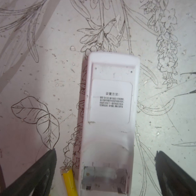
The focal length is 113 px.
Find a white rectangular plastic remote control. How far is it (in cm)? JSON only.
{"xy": [110, 117], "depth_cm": 11.7}
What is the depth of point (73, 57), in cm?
13.1
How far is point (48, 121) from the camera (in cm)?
13.0
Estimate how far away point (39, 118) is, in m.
0.130
